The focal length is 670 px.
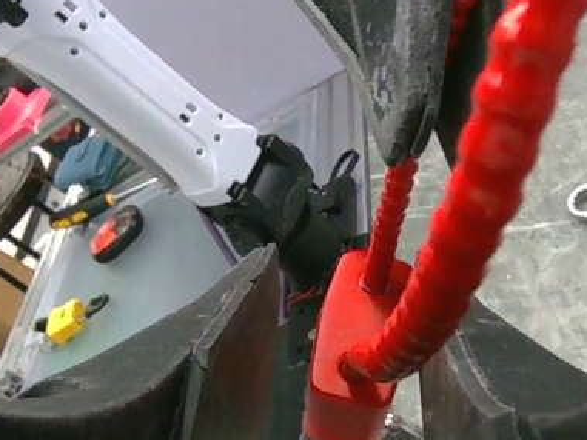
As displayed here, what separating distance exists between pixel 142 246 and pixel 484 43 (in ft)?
2.706

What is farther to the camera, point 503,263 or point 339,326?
point 503,263

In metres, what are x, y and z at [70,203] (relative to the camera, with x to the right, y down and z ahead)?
(-0.359, -0.028, 1.134)

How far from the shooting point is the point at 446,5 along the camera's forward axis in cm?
9.3

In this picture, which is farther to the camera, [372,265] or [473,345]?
[372,265]

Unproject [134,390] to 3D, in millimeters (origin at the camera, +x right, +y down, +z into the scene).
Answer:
(-17, 18, 74)

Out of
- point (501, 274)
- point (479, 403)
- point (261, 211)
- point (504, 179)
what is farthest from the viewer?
point (261, 211)

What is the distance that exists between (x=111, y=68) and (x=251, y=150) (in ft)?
0.402

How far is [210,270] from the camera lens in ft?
2.482

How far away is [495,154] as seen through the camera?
43 mm

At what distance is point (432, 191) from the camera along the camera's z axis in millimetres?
604

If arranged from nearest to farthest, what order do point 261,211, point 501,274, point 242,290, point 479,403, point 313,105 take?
point 479,403, point 242,290, point 501,274, point 261,211, point 313,105

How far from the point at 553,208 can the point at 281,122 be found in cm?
42.5

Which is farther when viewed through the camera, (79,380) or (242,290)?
(242,290)

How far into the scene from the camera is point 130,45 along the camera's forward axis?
1.566 feet

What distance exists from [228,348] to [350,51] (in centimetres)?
5.7

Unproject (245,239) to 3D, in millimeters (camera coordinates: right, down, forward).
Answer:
(-37, 15, 555)

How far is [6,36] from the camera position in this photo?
43.3 centimetres

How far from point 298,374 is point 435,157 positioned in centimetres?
23.6

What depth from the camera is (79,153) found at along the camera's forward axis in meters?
1.087

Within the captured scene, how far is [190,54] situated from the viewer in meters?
0.824

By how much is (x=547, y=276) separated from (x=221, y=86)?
1.696 ft

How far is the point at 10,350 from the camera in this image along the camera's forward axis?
0.944 meters
